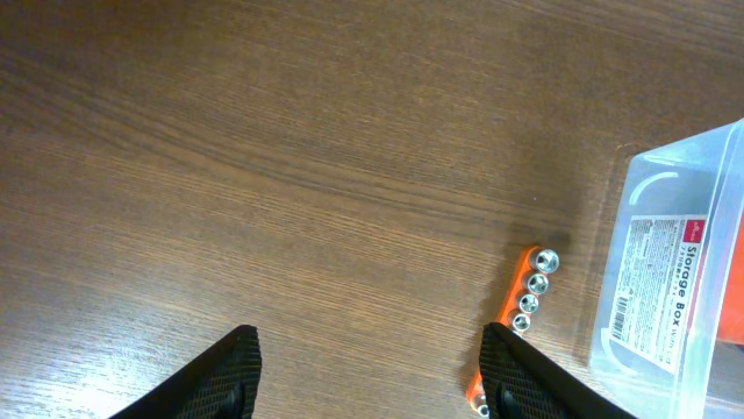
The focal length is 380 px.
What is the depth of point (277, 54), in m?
0.27
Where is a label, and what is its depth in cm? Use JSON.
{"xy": [657, 275], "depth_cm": 23.5}
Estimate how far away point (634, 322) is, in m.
0.25
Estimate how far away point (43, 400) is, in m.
0.27
